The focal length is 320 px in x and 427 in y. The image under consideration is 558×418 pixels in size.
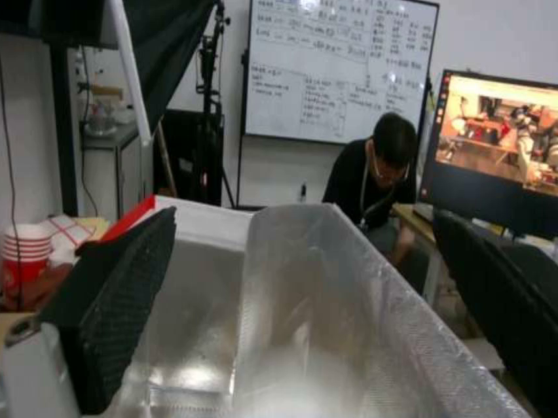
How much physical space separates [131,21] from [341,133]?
1.784 metres

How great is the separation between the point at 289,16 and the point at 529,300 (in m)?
2.351

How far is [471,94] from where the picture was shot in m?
1.033

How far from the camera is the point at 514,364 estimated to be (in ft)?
0.275

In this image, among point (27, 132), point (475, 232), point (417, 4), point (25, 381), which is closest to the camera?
point (25, 381)

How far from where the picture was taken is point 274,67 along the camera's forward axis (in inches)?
89.10

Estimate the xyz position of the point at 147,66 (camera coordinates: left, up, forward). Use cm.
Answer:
(44.1, 35.9, 104.2)

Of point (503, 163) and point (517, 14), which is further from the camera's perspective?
point (517, 14)

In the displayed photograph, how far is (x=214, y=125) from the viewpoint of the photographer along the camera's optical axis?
76.05 inches

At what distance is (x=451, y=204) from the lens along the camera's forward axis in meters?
1.122

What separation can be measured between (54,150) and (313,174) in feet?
6.521

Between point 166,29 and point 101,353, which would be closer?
point 101,353

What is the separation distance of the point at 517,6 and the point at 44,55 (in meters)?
3.129

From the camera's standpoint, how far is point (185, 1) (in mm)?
1074

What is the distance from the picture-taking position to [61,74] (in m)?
0.988

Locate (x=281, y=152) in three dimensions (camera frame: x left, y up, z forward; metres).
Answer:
(-0.017, 0.355, 2.610)

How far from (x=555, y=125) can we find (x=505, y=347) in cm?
116.4

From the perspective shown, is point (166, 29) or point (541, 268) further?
point (166, 29)

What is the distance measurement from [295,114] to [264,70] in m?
0.337

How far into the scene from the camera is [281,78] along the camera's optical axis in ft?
7.514

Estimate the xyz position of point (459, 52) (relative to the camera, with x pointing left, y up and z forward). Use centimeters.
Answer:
(-144.0, 93.9, 249.1)

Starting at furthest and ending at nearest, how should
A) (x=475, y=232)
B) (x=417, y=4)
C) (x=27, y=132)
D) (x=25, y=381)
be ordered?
1. (x=417, y=4)
2. (x=27, y=132)
3. (x=475, y=232)
4. (x=25, y=381)

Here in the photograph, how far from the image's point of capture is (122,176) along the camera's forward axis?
1625mm
